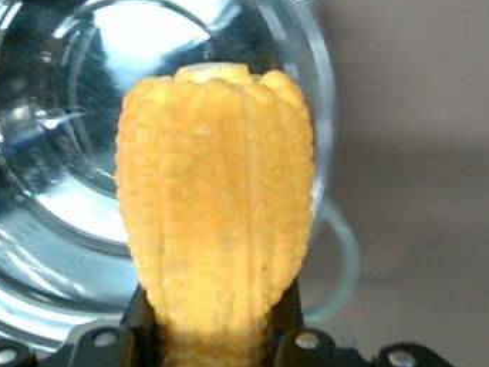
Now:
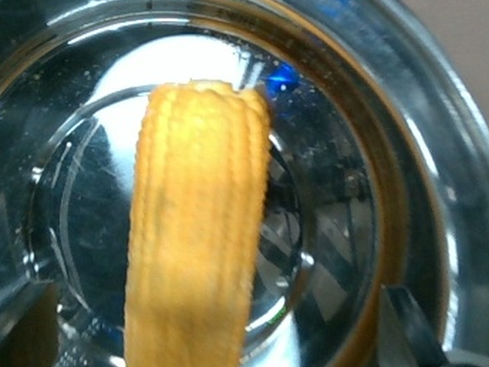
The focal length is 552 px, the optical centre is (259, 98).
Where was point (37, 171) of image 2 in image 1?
[47, 54]
